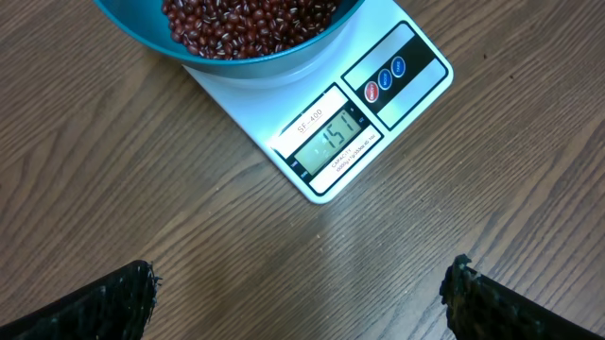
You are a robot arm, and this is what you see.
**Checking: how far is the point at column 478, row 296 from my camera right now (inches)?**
That's 3 inches.

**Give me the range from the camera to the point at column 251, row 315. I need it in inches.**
Its depth is about 9 inches.

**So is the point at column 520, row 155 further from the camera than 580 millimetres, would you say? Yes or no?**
no

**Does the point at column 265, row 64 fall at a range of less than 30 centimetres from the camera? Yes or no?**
yes

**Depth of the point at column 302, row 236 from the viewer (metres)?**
Close to 0.24 metres.

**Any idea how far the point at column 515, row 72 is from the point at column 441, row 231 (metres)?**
Roughly 0.15 metres in a straight line.

